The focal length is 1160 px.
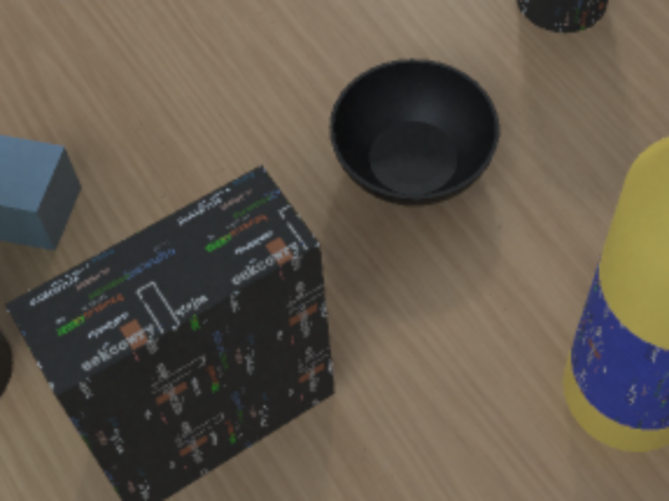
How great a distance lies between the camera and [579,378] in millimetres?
718

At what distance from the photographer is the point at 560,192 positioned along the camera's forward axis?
84.0 centimetres

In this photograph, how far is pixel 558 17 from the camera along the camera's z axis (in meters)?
0.889

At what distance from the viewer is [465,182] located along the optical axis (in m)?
0.794

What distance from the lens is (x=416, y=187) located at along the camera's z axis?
0.842 meters

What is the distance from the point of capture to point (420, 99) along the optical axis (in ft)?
2.839

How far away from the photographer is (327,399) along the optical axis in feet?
2.531

